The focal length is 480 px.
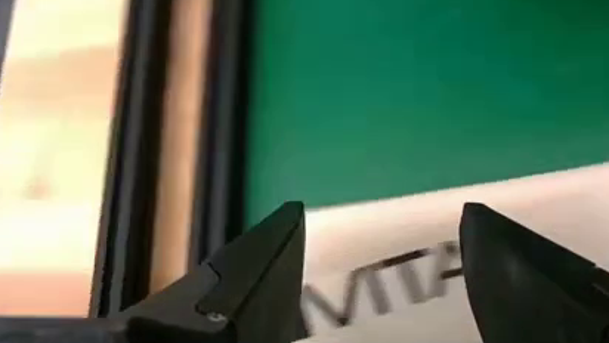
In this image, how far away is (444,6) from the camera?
223 millimetres

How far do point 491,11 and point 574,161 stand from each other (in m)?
0.078

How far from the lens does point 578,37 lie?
19.8 centimetres

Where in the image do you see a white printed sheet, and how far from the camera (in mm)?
(578, 215), 179 mm

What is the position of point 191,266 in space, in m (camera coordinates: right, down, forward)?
(-0.052, 0.044, 0.228)

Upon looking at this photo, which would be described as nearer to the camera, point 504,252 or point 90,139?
point 504,252

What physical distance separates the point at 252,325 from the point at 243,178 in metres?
0.177

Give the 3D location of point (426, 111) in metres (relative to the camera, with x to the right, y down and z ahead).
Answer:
(0.056, -0.028, 0.217)

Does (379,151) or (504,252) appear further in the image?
(379,151)

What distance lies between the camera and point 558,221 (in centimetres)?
18.1

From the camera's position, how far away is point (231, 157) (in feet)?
0.776

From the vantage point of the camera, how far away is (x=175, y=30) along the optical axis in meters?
0.281

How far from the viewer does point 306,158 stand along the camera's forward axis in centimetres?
23.4

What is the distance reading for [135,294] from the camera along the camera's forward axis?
0.246 m

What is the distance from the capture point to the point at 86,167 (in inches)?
11.31

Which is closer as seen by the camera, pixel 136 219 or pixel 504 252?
pixel 504 252

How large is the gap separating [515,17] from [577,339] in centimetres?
18.7

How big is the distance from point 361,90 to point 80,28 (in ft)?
0.654
